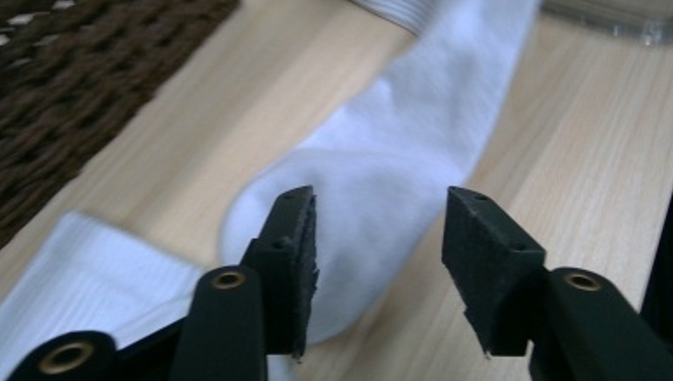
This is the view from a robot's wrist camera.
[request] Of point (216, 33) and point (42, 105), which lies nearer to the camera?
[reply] point (42, 105)
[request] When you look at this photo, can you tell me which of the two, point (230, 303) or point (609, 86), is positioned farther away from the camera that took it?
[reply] point (609, 86)
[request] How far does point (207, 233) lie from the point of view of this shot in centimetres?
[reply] 16.1
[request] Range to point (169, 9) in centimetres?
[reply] 18.6
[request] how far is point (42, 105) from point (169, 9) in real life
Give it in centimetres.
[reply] 7.2
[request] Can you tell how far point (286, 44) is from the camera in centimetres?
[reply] 20.7
